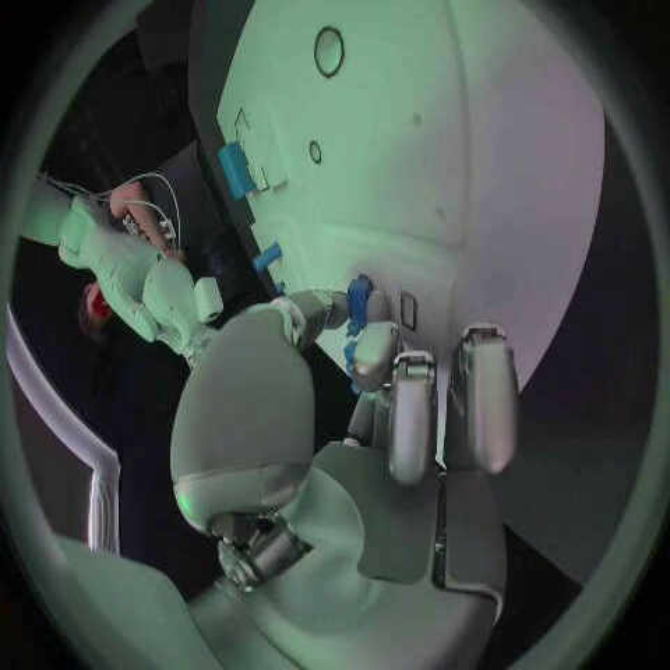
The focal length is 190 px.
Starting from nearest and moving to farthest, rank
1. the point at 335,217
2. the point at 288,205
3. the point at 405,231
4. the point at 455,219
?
1. the point at 455,219
2. the point at 405,231
3. the point at 335,217
4. the point at 288,205

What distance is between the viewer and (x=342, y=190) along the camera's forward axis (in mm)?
104

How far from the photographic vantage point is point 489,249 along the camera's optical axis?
0.189 ft

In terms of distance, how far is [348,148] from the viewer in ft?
0.27

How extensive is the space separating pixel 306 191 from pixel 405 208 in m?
0.09

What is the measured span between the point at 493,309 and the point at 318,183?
125mm

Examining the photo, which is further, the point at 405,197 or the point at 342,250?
the point at 342,250

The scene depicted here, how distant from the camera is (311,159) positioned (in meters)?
0.11

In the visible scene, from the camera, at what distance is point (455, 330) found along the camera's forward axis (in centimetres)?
9.1

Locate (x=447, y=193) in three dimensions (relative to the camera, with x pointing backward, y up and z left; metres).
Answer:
(-0.058, 0.045, -0.043)

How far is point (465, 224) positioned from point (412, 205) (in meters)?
0.03

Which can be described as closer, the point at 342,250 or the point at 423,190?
the point at 423,190

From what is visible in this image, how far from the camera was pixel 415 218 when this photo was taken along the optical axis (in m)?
0.08

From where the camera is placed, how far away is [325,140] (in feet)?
0.29

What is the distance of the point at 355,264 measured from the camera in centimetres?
13.7

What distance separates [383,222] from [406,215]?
1.7 cm

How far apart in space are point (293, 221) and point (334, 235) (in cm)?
6.8

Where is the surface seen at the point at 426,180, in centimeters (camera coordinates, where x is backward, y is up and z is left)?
(-6.2, 5.1, -3.6)

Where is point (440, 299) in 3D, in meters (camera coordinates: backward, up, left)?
(-0.090, 0.016, -0.054)

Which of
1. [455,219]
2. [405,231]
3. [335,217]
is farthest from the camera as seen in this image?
[335,217]

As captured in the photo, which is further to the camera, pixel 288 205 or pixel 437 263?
pixel 288 205

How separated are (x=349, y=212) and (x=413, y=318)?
0.223 ft

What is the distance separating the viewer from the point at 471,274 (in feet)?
0.23
